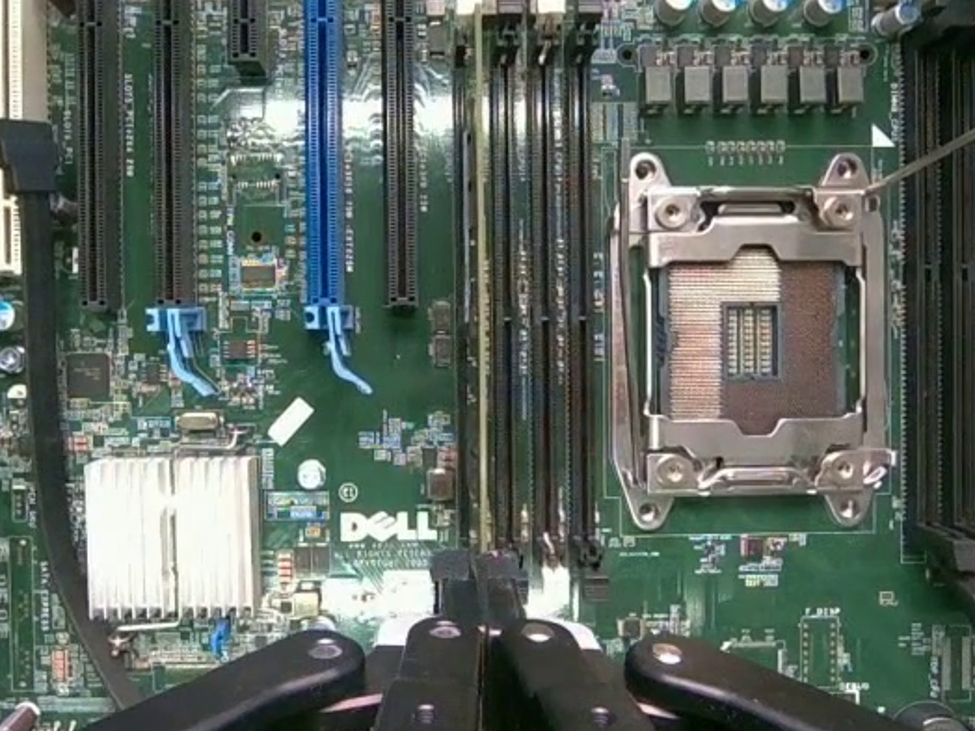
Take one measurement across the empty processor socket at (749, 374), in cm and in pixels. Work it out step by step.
Physical span ≈ 8.4 cm
Opposite edges: (746, 190), (752, 495)
Span in the image = √((752 − 746)² + (495 − 190)²) = 305 px
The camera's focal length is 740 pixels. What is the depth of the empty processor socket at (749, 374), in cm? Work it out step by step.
Depth = focal length × physical span / span in the image = 740 × 8.4 / 305 = 20.4 cm
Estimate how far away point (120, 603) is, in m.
0.193
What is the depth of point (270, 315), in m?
0.203
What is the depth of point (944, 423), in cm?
20.3
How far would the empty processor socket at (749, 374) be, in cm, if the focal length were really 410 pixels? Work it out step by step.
Depth = focal length × physical span / span in the image = 410 × 8.4 / 305 = 11.3 cm
